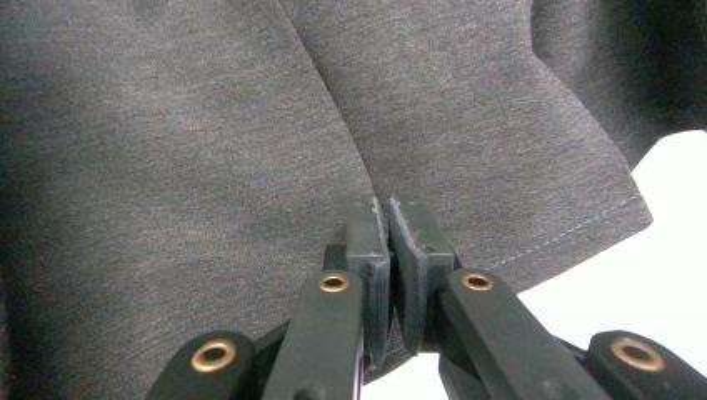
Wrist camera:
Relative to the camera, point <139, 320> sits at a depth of 108 mm.
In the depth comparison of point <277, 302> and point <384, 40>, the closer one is point <277, 302>.
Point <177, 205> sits 98 mm from the camera.
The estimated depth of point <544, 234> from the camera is 126 mm.
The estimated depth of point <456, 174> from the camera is 127 mm.
